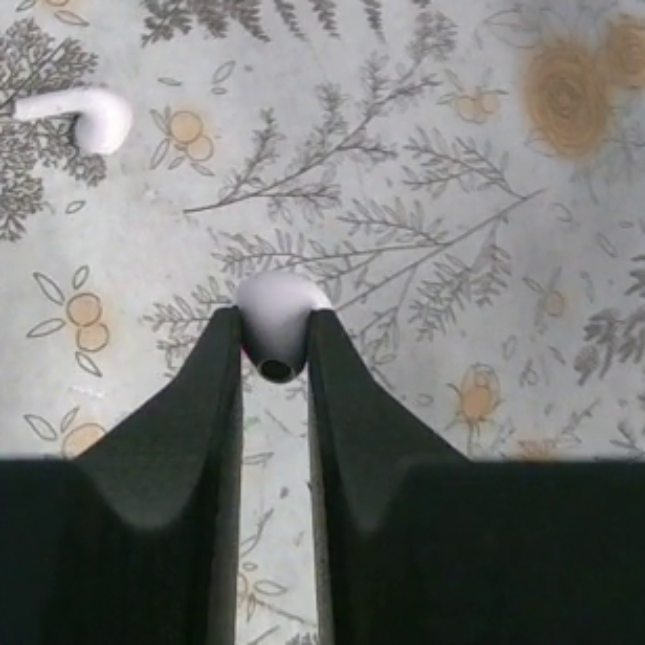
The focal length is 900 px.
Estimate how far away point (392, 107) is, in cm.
30.3
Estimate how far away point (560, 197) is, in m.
0.332
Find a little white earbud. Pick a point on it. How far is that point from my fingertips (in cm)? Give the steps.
Where the fingertips would meet: at (282, 320), depth ≈ 14.9 cm
Little white earbud: at (281, 296), depth ≈ 14.4 cm
Ahead = object depth − fingertip depth = 14.4 − 14.9 = -0.5 cm
Right of the fingertips ≈ 0.0 cm
Down from the fingertips ≈ -0.4 cm
Straight-line distance = √(ahead² + right² + down²) = √((-0.5)² + 0.0² + (-0.4)²) = 0.6 cm
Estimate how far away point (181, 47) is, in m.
0.270
